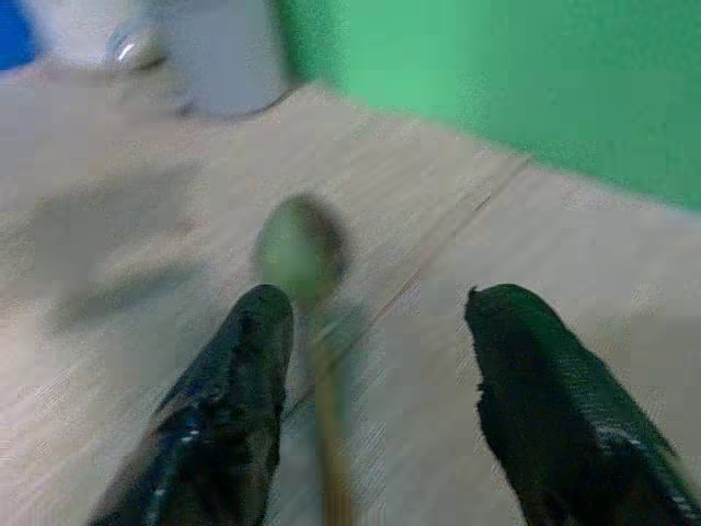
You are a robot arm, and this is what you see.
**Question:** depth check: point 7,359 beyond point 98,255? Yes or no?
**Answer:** no

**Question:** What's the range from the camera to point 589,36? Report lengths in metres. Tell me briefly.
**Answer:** Somewhere near 0.186 metres.

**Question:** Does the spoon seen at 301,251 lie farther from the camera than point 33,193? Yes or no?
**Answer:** no

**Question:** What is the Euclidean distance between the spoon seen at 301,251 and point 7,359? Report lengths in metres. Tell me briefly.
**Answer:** My estimate is 0.128 metres.

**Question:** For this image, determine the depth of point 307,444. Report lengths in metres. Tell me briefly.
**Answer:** 0.148 metres, roughly.

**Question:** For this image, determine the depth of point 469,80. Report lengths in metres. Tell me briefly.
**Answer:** Estimated at 0.233 metres.

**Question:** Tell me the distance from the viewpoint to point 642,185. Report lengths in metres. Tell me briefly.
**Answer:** Point 642,185 sits about 0.211 metres away.

